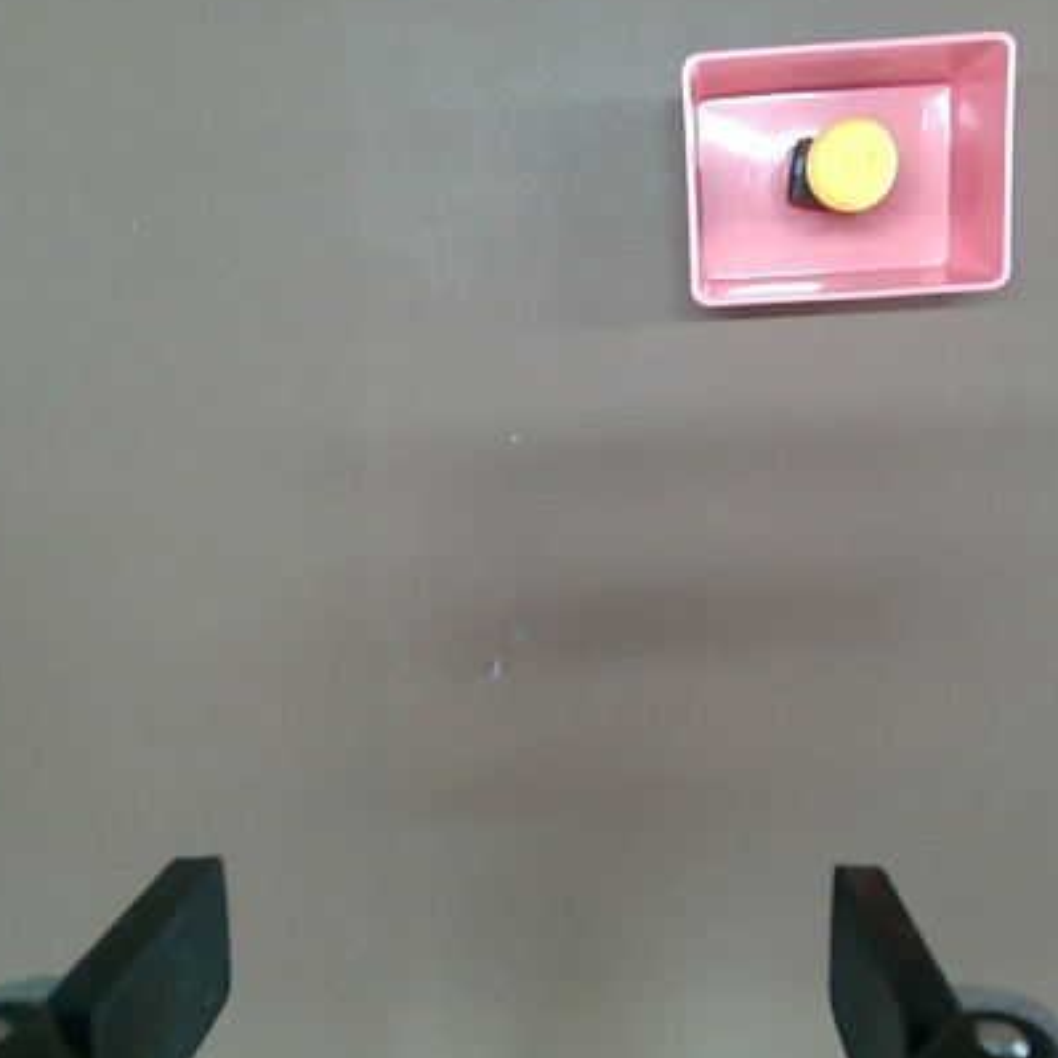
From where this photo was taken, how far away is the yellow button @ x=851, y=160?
About 0.442 m from the camera.
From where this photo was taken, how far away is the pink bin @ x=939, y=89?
About 0.508 m from the camera.
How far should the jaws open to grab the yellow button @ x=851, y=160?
Approximately 0.039 m.
